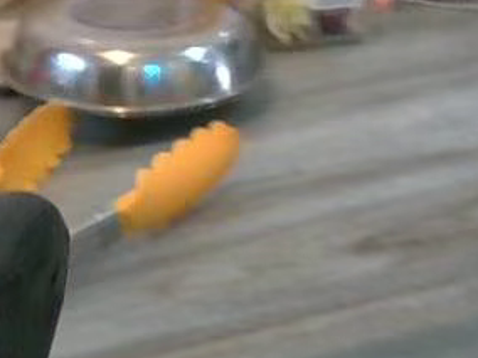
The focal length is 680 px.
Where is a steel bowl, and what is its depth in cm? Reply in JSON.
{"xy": [147, 51], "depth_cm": 40.5}
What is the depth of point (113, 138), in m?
0.416
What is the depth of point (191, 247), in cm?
30.6
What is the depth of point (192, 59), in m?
0.413
